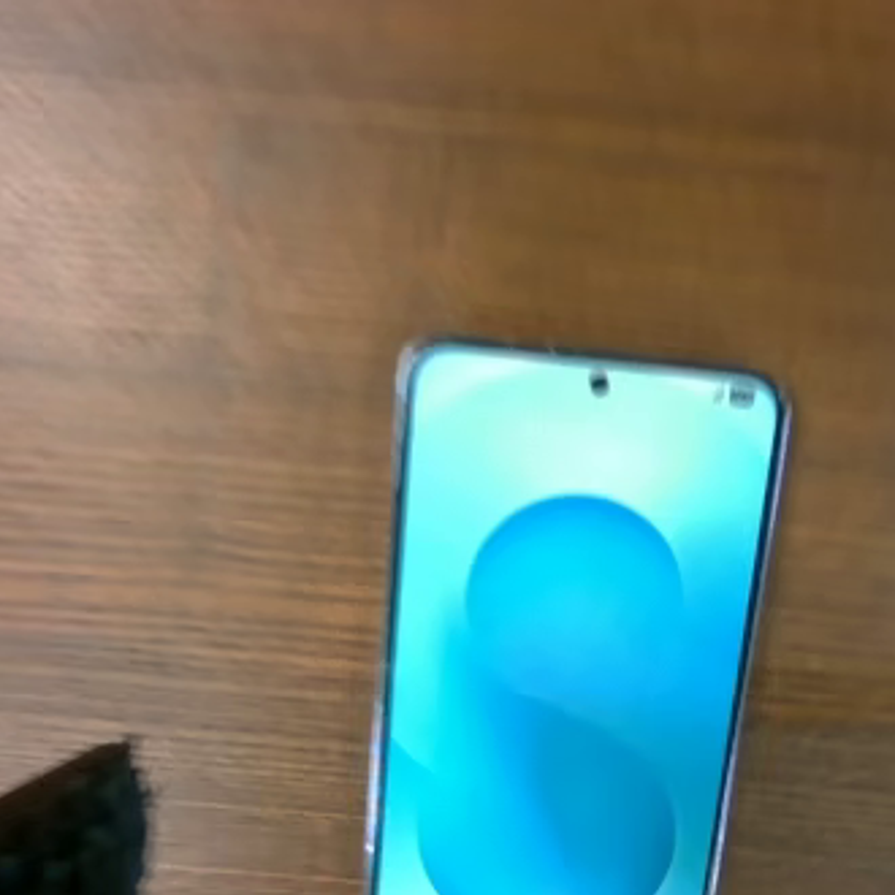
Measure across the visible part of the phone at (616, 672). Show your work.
Actual size ≈ 6.9 cm
Edge pixels: (388, 656), (745, 682)
Size in pixels = √((745 - 388)² + (682 - 656)²) = 358 px
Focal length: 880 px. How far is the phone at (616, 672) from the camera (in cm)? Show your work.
Distance from the camera = focal length · actual size / size in pixels = 880 · 6.9 / 358 = 17.0 cm
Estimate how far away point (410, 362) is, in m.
0.164
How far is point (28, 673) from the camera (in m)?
0.171
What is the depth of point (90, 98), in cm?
15.3
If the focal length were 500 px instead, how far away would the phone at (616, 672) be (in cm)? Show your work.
Distance from the camera = focal length · actual size / size in pixels = 500 · 6.9 / 358 = 9.6 cm
